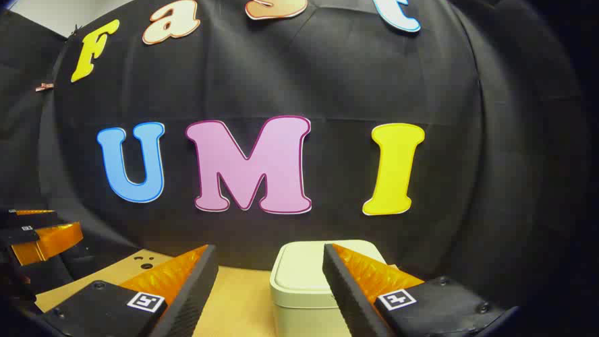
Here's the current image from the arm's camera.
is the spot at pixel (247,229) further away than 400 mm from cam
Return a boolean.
True
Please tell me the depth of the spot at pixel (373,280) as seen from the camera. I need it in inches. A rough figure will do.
The spot at pixel (373,280) sits about 4 in away.
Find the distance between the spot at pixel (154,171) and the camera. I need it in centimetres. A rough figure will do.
I'd say 56 cm.
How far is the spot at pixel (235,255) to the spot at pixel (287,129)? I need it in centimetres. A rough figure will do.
Approximately 51 cm.
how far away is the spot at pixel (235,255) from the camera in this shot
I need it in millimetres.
It's 681 mm away.
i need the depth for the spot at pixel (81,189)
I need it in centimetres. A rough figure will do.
56 cm or so.
